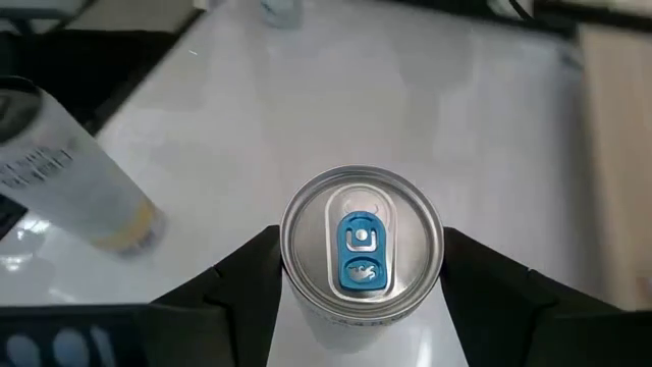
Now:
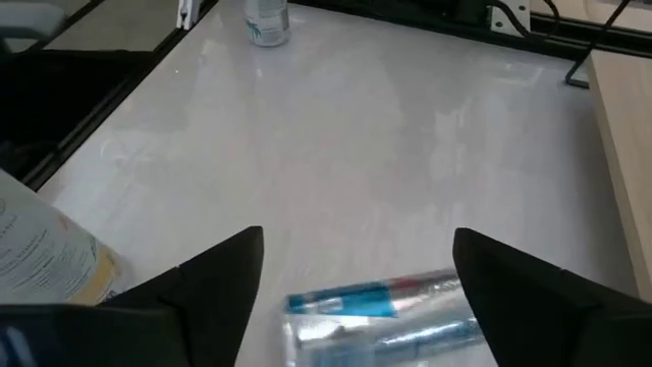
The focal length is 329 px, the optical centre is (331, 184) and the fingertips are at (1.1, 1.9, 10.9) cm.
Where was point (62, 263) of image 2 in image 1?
[117, 201]
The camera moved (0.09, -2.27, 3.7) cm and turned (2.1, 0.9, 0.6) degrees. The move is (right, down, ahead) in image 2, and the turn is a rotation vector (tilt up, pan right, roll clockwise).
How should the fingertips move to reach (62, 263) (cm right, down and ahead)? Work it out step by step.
In image 1: (117, 201)
Lens distortion: small
With the camera's turn undone = (117, 201) rotated by (-2.1, -0.9, -0.6) degrees = (109, 216)
Parallax in x = 109 − 62 = 47 px
Pixels from centre = 109 − 331 = -222 px
Depth = (focal length × move right − pixels from centre × move ahead) ÷ parallax = (329 × 0.09 − (-222) × 3.7) ÷ 47 = (29.61 − (-821.4)) ÷ 47 = 851.01 ÷ 47 = 18.1 cm
Right of the camera ≈ -15.0 cm
Down from the camera ≈ 4.4 cm
From the fingertips = (right, down, depth) − fingertips = (-15.0, 4.4, 18.1) − (1.1, 1.9, 10.9) = (-16.1, 2.5, 7.2) cm
Would closing now pinch that exact spot? no
